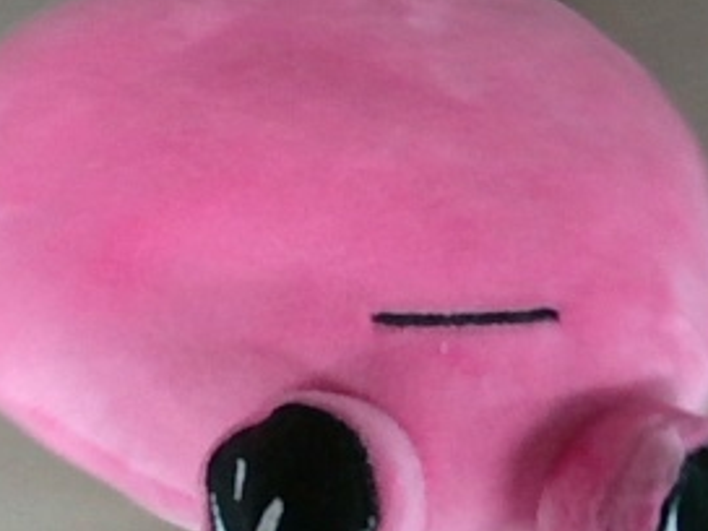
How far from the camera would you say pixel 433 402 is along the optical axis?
19.2cm

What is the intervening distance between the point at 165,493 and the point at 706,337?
0.434 feet

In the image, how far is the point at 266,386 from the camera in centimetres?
21.8

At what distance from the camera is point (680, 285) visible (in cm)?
23.4

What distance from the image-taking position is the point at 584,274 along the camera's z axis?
214mm

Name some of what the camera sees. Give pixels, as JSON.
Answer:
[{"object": "toy", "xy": [313, 193]}]

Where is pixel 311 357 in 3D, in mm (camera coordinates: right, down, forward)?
(-9, 19, 211)

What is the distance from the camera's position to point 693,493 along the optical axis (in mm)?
164

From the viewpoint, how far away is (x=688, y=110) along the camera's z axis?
12.51 inches

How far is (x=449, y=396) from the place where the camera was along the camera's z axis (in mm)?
193

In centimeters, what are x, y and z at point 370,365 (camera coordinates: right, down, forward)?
(0.3, 2.0, 20.0)

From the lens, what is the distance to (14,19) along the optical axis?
1.038 ft
